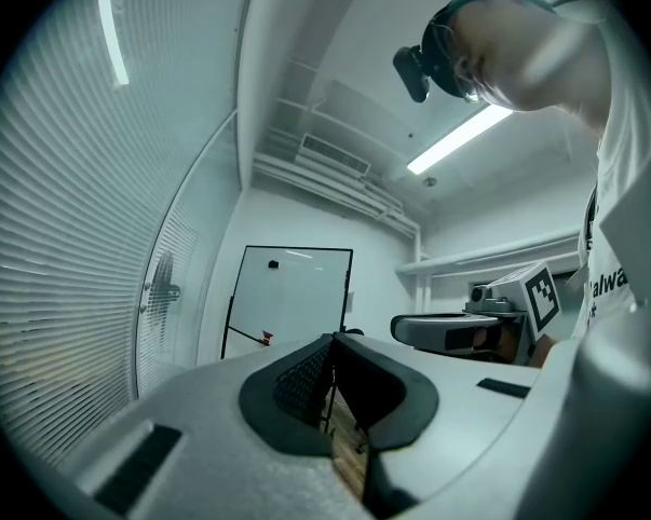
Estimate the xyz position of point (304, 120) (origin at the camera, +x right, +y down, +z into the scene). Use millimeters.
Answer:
(-258, -1737, 1633)

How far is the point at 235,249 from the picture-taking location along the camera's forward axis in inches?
72.71

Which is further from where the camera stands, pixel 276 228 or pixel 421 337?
pixel 276 228

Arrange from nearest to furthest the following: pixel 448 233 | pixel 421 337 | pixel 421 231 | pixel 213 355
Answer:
pixel 421 337
pixel 213 355
pixel 448 233
pixel 421 231

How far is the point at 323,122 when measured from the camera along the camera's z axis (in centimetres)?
163.9

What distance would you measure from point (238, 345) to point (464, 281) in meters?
3.419

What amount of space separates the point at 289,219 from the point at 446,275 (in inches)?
110.86

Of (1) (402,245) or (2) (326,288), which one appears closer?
(2) (326,288)

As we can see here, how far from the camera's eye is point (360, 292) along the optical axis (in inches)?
98.25

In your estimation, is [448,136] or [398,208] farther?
[398,208]

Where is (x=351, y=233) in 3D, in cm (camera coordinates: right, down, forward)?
(42.3, -43.2, 261.3)

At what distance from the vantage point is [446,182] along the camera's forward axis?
2044 mm

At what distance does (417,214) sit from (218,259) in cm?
331.2

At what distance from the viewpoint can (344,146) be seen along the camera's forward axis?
1.930m

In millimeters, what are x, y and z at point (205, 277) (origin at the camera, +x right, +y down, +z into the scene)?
(-1147, 177, 1357)

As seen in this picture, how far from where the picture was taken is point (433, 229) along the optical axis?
8.965ft

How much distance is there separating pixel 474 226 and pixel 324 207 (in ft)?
7.919

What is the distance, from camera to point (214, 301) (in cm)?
163.5

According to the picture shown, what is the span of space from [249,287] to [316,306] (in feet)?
2.455

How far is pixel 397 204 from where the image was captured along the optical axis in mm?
2507

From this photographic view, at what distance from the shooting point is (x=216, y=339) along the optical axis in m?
1.573

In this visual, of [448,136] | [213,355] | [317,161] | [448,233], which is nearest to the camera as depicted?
[448,136]

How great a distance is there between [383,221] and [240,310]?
2470 mm
